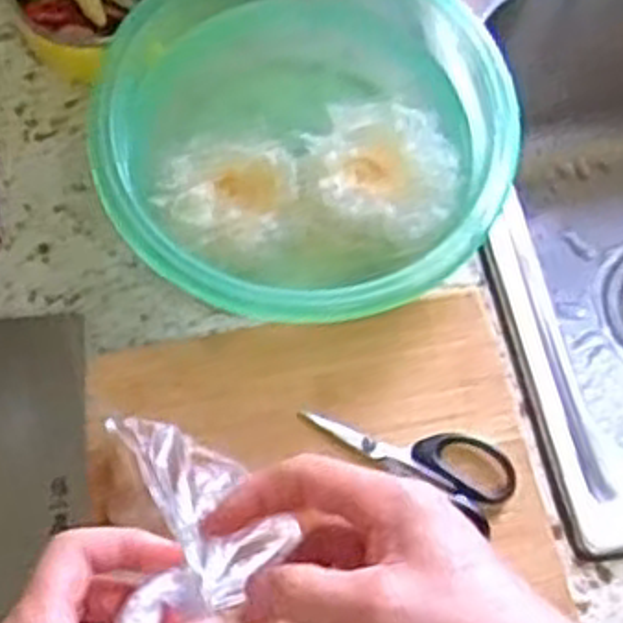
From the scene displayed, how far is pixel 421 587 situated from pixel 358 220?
284 mm

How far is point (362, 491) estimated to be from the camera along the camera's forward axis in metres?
0.41

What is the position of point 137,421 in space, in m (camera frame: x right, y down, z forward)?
(-0.088, 0.055, 0.566)

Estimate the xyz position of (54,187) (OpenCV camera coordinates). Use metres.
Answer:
(-0.153, -0.074, 0.672)

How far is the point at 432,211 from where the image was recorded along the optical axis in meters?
0.64

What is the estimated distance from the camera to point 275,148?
638 millimetres

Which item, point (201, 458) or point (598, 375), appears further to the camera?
point (598, 375)

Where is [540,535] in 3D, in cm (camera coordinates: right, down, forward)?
(11.8, 11.7, 59.8)

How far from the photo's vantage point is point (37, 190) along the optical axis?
2.203 feet

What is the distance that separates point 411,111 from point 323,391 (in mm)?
163

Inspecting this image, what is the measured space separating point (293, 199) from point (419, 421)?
137 millimetres

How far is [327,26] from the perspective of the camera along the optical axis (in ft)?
2.31

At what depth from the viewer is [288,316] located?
0.61 meters

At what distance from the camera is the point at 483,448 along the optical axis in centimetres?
60.4

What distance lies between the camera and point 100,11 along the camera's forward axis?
67.5 cm

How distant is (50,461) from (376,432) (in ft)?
0.57

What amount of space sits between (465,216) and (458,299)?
4.8 cm

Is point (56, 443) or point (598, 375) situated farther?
point (598, 375)

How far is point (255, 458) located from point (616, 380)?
1.319 feet

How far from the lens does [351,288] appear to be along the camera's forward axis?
621 millimetres
